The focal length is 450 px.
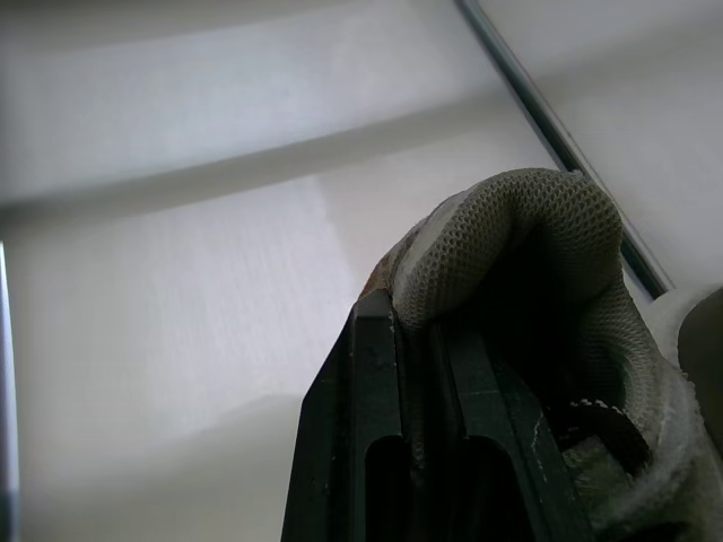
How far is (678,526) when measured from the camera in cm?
6.7

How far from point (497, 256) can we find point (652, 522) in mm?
48

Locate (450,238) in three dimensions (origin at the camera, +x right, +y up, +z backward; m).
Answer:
(0.014, 0.005, -0.073)

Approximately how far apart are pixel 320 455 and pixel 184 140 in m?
0.971

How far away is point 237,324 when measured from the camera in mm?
811

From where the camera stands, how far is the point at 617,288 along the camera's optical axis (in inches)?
3.26

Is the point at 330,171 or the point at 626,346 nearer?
the point at 626,346

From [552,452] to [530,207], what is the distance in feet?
0.128

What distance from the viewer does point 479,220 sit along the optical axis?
0.240ft

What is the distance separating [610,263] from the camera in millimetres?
80

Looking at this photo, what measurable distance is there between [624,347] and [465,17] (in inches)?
45.86

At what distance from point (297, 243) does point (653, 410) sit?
812mm

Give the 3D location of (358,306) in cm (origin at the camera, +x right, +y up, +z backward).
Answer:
(-0.1, -0.7, -8.3)

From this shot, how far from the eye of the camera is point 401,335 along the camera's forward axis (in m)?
0.079

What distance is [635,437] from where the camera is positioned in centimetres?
7.0

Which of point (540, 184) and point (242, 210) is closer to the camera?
point (540, 184)

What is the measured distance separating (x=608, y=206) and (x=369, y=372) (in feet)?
0.163

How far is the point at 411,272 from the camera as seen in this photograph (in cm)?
7.6

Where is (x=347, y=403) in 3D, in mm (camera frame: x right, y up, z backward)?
(-2, -21, -68)

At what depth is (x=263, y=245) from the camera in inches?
33.75

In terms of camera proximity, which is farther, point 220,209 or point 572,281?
point 220,209
